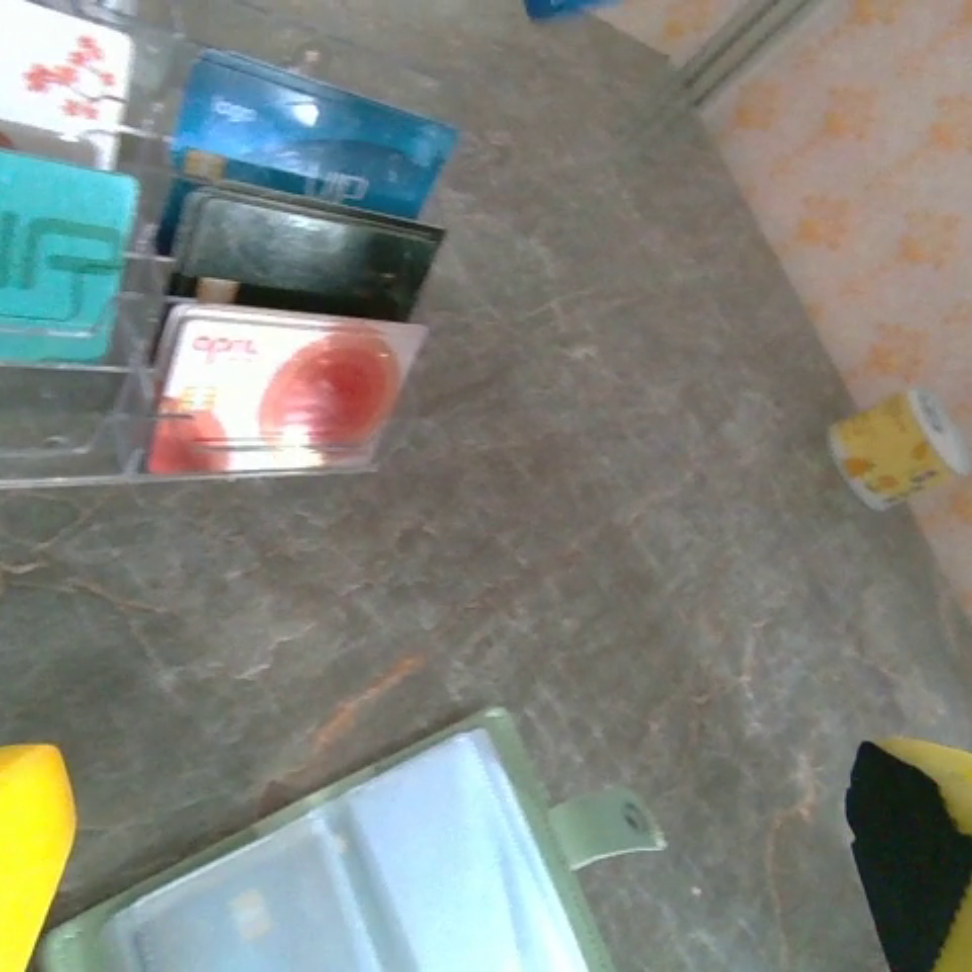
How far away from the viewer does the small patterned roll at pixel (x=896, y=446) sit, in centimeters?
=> 55.7 centimeters
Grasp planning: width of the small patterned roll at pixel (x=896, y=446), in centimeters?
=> 8.7 centimeters
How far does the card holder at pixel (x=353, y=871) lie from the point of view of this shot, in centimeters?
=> 22.9 centimeters
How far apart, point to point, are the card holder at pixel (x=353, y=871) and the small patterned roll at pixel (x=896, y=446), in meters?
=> 0.496 meters
